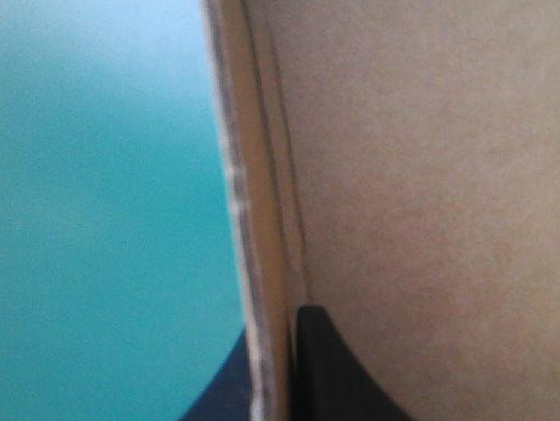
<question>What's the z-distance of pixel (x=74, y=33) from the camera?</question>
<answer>365 mm</answer>
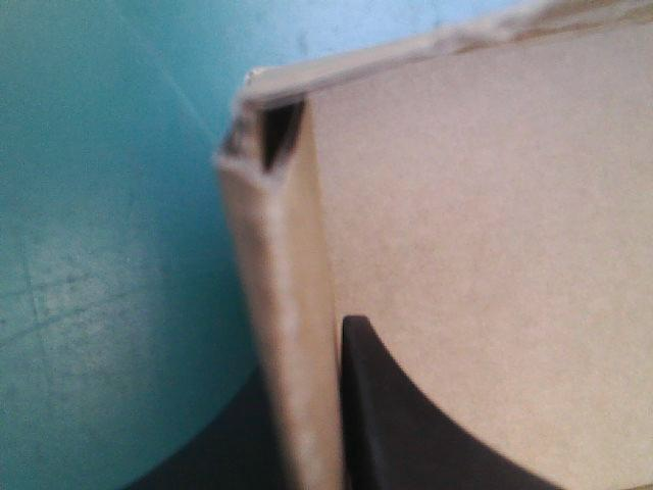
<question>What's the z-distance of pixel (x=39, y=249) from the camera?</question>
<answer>173 mm</answer>
